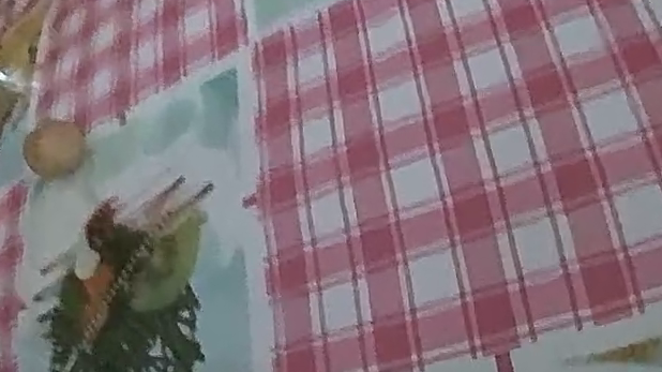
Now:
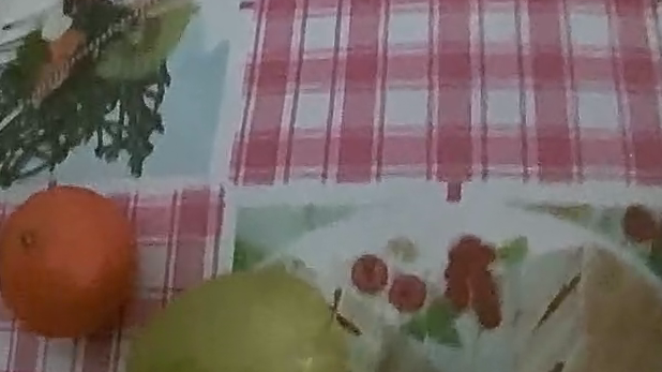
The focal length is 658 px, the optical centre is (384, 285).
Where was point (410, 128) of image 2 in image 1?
[443, 299]
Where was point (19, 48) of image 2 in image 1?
[60, 292]
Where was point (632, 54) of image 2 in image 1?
out of view
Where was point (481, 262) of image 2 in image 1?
out of view
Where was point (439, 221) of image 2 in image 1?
out of view
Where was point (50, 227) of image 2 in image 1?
out of view
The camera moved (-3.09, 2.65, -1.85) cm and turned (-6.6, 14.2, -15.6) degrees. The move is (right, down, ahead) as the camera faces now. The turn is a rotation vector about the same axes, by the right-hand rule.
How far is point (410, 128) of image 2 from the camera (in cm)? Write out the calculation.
Match in image 1: (443, 299)
Lens distortion: small
Corrected for the turn = (443, 299) rotated by (6.6, -14.2, 15.6) degrees = (285, 217)
Shift in x = 285 - 410 = -125 px
Pixels from centre = 285 - 384 = -99 px
Depth = (focal length * move right - pixels from centre * move ahead) / shift = (658 * (-3.09) - (-99) * (-1.85)) / (-125) = (-2033.22 - 183.15) / (-125) = -2216.37 / (-125) = 17.7 cm
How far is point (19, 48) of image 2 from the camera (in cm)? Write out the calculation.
Match in image 1: (60, 292)
Lens distortion: too large to triangulate
Estimated depth ≈ 20.7 cm
